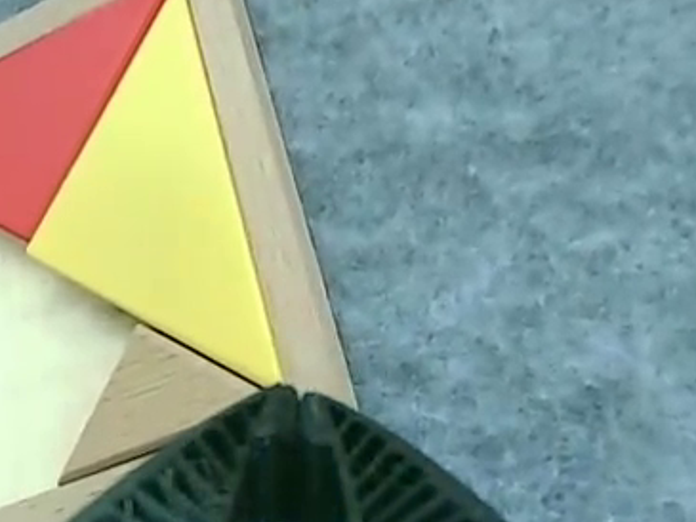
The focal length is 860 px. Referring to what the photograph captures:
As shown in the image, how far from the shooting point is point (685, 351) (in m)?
0.139

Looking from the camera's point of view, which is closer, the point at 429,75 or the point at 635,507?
the point at 635,507

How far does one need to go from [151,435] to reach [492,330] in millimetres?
65

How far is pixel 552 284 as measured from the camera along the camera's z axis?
15.0cm

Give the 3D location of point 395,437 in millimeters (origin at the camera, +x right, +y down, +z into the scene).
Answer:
(6, 23, 114)

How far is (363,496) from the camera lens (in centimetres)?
10.5

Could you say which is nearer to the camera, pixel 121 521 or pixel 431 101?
pixel 121 521

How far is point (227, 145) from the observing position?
0.170m

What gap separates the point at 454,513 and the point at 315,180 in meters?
0.087

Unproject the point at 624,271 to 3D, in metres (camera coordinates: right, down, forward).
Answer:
(0.047, 0.002, 0.146)

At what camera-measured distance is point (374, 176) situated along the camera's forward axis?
16.7 centimetres

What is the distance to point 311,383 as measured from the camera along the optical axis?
15.1 centimetres

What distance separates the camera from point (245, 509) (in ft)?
0.354

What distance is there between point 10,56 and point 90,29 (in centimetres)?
2.2

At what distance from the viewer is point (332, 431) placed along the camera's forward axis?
0.384 feet

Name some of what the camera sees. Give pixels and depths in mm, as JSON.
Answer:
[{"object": "tan triangle", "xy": [151, 397], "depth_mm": 160}]

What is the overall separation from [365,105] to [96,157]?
57 mm

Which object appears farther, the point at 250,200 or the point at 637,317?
the point at 250,200
